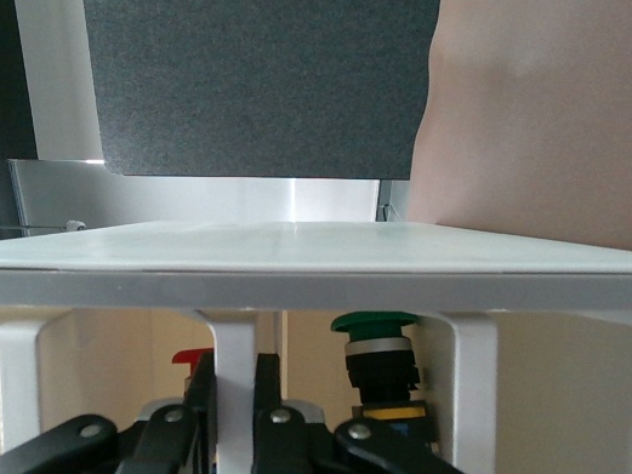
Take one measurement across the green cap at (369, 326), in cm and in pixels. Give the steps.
True size ≈ 3.0 cm
Edge pixels: (331, 326), (402, 326)
Size in pixels = 402 − 331 = 71 px
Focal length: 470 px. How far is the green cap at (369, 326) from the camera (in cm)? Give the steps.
Depth = focal length × true size ÷ size in pixels = 470 × 3.0 ÷ 71 = 19.9 cm
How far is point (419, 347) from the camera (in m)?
0.203
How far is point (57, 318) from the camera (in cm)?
14.4
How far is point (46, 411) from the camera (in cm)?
13.8
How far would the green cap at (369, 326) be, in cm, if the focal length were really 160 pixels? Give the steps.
Depth = focal length × true size ÷ size in pixels = 160 × 3.0 ÷ 71 = 6.8 cm
